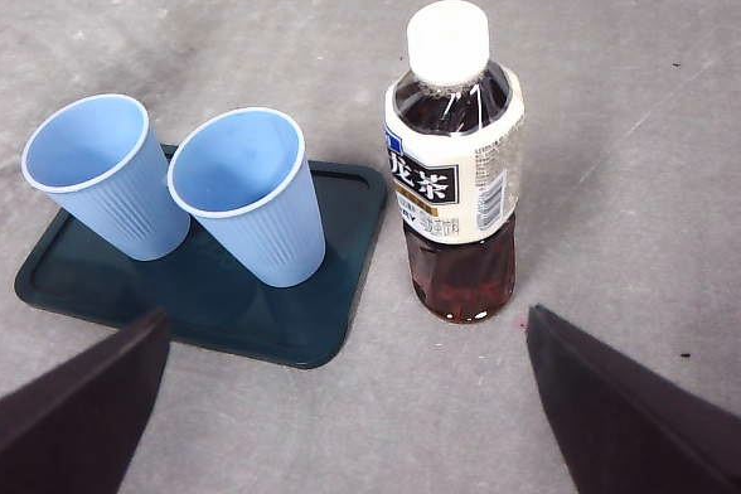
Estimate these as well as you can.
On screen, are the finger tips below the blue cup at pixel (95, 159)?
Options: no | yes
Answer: yes
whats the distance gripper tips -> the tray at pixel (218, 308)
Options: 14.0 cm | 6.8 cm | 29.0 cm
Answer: 29.0 cm
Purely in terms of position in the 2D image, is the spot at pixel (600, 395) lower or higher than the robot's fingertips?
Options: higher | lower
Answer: lower
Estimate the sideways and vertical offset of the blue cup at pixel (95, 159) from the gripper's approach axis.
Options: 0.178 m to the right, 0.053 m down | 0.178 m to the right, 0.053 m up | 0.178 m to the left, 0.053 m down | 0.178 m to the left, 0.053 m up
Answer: 0.178 m to the left, 0.053 m down
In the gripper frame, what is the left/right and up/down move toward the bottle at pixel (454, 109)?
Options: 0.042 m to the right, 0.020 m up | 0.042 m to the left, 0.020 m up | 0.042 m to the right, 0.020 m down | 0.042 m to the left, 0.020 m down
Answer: 0.042 m to the right, 0.020 m up
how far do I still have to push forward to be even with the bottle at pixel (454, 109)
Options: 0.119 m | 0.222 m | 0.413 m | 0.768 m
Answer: 0.119 m
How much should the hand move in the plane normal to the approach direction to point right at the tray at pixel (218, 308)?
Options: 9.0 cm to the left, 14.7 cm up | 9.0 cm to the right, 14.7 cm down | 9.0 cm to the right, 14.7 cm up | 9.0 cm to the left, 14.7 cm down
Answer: 9.0 cm to the left, 14.7 cm down
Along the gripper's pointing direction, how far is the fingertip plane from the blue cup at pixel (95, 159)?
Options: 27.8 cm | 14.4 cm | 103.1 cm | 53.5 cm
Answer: 27.8 cm
